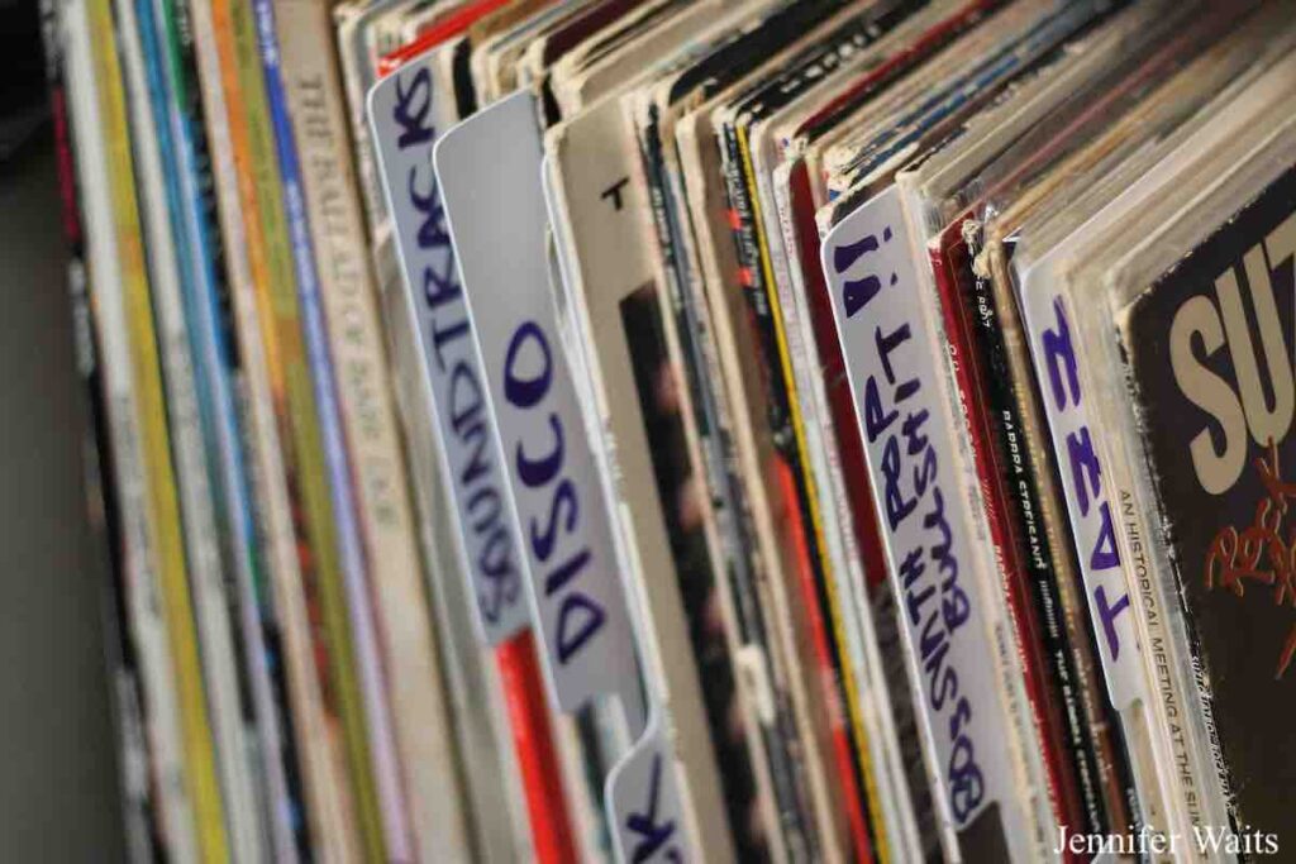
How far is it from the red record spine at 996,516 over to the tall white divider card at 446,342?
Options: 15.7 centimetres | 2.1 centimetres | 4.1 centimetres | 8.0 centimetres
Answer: 15.7 centimetres
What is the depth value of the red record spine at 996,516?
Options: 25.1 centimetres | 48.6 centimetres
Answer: 48.6 centimetres
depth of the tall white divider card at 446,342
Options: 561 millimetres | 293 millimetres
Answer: 561 millimetres
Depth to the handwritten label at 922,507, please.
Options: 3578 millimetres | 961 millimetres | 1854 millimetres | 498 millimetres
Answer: 498 millimetres
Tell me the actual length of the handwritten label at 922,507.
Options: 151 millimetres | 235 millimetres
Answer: 151 millimetres
